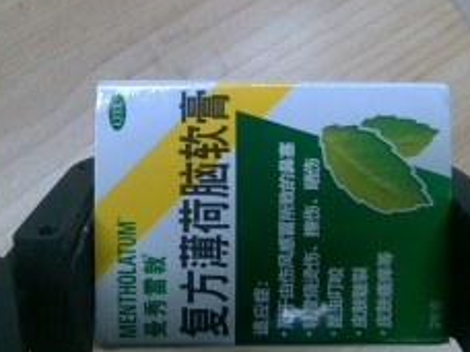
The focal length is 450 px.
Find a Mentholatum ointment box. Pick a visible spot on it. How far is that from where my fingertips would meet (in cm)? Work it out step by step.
Where the fingertips would meet: pixel (251, 184), depth ≈ 11.2 cm
Mentholatum ointment box: pixel (273, 184), depth ≈ 7.6 cm
Forward = object depth − fingertip depth = 7.6 − 11.2 = -3.6 cm
Right of the fingertips ≈ 0.0 cm
Down from the fingertips ≈ -0.2 cm
Distance = √(forward² + right² + down²) = √((-3.6)² + 0.0² + (-0.2)²) = 3.6 cm
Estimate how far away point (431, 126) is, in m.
0.08
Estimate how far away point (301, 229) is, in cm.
7.6
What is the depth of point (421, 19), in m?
0.18
